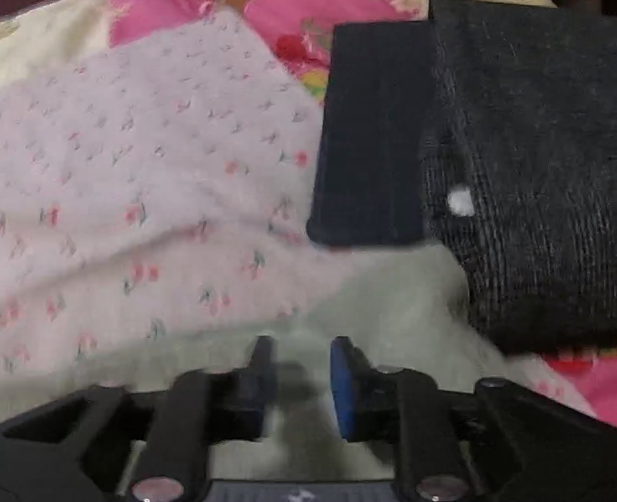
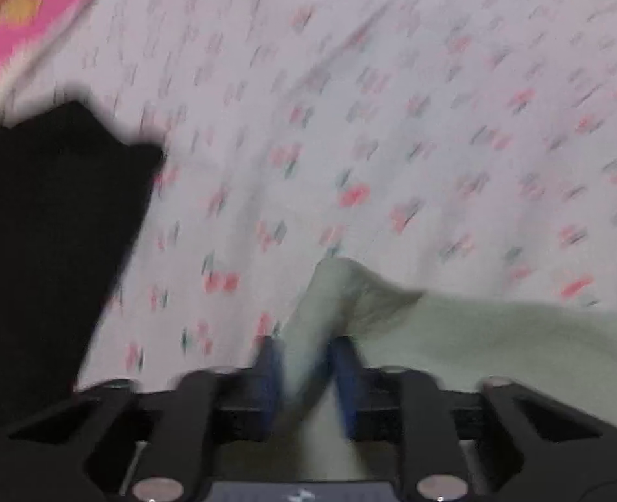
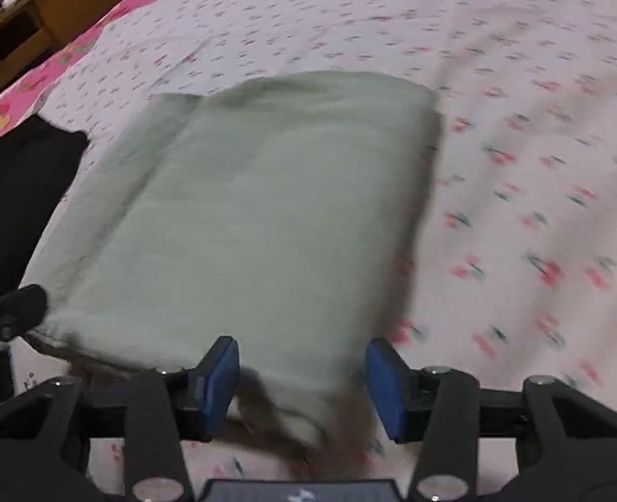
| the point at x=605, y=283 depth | 7 inches |
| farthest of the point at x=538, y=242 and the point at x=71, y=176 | The point at x=71, y=176 |
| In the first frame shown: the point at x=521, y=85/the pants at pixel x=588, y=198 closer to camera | The pants at pixel x=588, y=198 |
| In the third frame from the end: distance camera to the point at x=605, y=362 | 6 inches |
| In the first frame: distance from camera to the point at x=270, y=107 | 13 inches |
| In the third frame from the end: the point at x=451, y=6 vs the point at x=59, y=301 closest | The point at x=59, y=301 |
